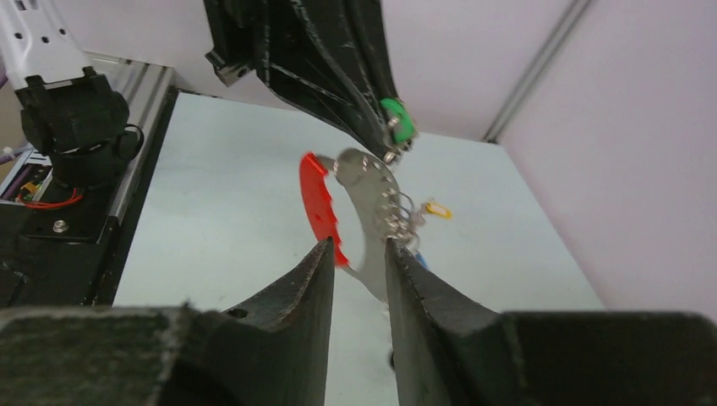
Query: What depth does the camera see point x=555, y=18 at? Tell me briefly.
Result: About 71.0 cm from the camera.
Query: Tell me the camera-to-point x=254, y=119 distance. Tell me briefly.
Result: I'd say 65.3 cm.
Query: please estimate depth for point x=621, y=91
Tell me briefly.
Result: Somewhere near 60.3 cm.
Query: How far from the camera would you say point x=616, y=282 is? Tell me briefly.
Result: 58.3 cm or so.
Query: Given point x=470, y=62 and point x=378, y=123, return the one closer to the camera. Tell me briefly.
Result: I'd say point x=378, y=123.
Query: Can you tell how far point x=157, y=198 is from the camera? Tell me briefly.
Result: The depth is 48.0 cm.
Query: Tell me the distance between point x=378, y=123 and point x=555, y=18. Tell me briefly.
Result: Just about 73.1 cm.
